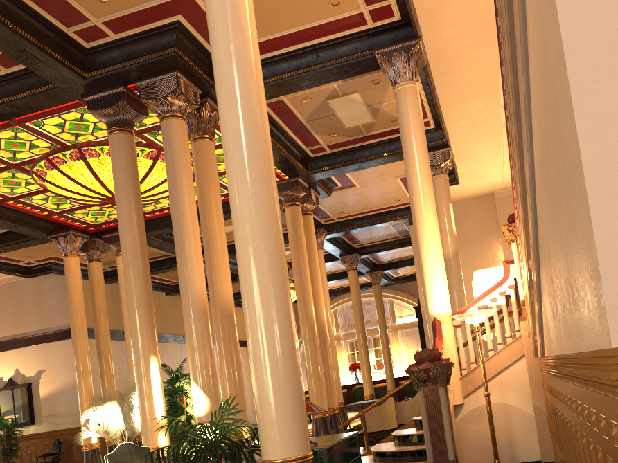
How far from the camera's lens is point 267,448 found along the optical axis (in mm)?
3976

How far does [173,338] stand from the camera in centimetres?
2381

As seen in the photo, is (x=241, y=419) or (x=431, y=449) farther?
(x=431, y=449)

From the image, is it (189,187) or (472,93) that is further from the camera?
(472,93)

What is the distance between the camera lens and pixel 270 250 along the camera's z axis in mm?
4306

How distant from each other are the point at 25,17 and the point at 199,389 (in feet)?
15.9

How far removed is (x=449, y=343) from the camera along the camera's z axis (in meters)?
7.84

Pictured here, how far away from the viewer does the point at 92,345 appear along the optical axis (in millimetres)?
19314

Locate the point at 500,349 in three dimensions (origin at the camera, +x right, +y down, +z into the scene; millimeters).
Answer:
(2551, 1536, 7661)

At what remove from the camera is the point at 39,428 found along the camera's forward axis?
728 inches

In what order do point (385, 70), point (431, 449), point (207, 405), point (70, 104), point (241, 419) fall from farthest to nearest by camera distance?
point (70, 104)
point (385, 70)
point (207, 405)
point (431, 449)
point (241, 419)

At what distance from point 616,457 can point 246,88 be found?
3460 mm

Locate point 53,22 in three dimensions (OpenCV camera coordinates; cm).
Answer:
(-305, -242, 811)

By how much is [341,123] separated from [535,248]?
6.91 m

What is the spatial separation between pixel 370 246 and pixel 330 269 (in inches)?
150

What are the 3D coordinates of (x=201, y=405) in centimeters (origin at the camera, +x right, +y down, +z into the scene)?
(-140, 229, 788)

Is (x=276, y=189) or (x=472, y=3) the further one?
(x=472, y=3)

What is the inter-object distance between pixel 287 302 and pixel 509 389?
4620mm

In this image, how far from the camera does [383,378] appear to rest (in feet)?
85.6

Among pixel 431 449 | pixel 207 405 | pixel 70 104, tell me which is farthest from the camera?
pixel 70 104

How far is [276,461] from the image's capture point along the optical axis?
3908 millimetres

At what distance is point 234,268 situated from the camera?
21137 millimetres

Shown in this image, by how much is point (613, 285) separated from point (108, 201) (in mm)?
11296
